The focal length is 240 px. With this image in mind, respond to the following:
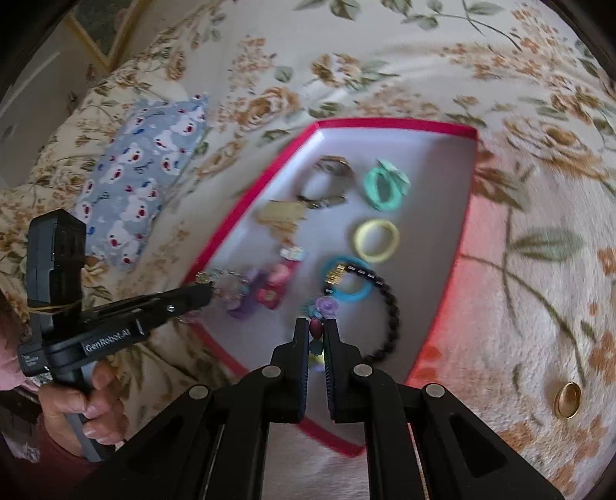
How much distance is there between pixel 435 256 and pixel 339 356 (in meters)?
0.106

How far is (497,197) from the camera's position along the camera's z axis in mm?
151

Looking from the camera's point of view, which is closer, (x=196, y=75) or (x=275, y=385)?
(x=275, y=385)

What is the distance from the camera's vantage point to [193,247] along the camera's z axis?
32.2 cm

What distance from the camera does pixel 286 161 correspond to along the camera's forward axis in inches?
10.68

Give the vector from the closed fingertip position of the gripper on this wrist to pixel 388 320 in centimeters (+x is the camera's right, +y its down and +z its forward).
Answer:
(4.7, 0.0, 1.4)

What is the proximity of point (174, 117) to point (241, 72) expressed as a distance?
0.807 ft

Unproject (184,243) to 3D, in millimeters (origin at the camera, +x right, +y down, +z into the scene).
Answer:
(-211, -33, 349)

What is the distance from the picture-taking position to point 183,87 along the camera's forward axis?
522 millimetres

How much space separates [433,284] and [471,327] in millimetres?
39

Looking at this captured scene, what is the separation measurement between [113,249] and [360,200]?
562 mm

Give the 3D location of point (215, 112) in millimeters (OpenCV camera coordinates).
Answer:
(-269, -417, 515)

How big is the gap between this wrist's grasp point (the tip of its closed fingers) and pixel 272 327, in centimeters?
6.1

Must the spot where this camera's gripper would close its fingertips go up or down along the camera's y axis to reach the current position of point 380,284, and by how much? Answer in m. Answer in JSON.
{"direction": "up", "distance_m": 0.023}

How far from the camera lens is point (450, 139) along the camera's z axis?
195mm

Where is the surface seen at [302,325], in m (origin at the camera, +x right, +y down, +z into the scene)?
(-0.005, 0.030, 0.114)

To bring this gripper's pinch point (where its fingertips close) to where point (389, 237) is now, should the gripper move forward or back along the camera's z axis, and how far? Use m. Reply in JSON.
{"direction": "forward", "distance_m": 0.047}

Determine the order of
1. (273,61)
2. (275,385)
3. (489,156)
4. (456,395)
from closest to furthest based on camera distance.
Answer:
(275,385) → (456,395) → (489,156) → (273,61)

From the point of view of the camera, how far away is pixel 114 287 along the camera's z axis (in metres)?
0.431

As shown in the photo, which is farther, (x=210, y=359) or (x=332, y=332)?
(x=210, y=359)

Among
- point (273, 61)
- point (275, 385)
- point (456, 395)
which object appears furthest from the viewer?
point (273, 61)

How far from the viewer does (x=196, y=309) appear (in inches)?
6.90

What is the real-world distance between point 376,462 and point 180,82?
91.2 centimetres

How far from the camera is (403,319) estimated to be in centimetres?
13.9

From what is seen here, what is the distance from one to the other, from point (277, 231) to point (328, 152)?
0.130 metres

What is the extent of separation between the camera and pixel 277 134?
403mm

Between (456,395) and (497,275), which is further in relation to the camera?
(497,275)
